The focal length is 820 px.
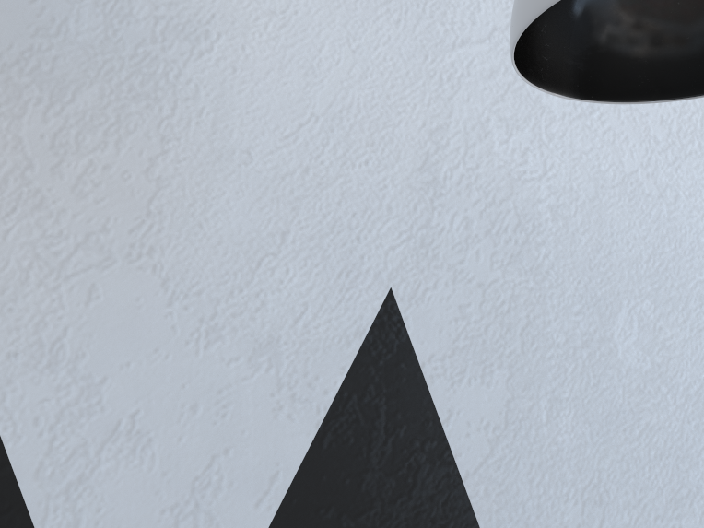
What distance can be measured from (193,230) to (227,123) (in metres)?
0.08

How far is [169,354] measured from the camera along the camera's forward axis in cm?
56

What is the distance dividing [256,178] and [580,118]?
0.97 ft

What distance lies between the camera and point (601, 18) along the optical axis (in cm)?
54

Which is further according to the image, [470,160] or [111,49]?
[470,160]

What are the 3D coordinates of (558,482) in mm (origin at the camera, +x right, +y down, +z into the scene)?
(164, 174, 648)

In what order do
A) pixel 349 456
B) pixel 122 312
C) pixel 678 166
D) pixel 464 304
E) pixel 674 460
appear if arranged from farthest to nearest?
pixel 678 166 > pixel 674 460 > pixel 464 304 > pixel 349 456 > pixel 122 312

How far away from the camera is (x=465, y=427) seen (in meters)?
0.63

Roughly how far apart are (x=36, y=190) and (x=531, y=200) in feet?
1.26

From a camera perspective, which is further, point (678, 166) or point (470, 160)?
point (678, 166)

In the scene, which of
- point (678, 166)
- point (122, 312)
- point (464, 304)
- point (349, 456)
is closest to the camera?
point (122, 312)

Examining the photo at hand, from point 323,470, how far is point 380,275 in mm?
151

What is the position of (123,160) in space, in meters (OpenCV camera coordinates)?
(-0.16, -0.07, 0.57)

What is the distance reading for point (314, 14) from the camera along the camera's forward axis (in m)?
0.64

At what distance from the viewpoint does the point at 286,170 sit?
2.01ft

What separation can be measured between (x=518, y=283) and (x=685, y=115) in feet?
0.79

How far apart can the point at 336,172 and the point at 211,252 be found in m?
0.12

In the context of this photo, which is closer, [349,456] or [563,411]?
[349,456]

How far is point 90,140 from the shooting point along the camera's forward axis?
57 centimetres

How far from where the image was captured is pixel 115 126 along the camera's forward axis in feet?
1.89

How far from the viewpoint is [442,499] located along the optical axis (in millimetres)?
614

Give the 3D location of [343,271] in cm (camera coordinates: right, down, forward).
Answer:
(-1, 1, 62)

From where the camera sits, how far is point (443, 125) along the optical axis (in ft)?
2.17
